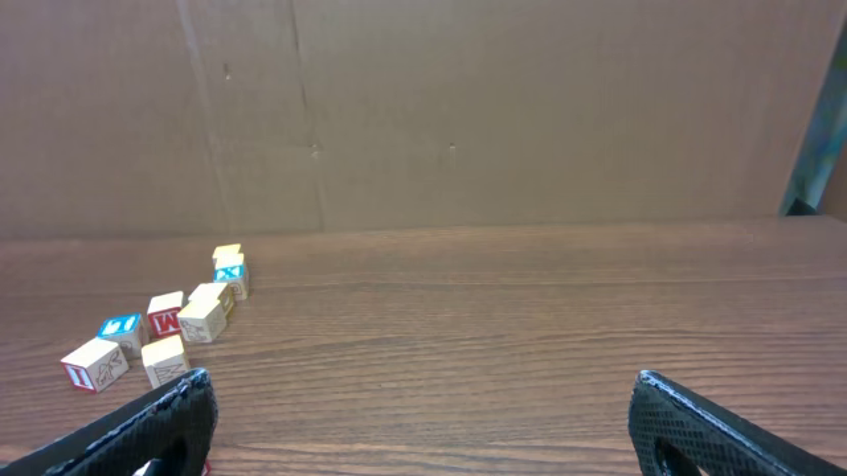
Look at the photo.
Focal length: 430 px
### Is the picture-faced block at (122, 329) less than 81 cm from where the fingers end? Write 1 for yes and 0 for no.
1

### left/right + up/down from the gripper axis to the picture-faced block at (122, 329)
27.3 cm to the left, then 16.8 cm down

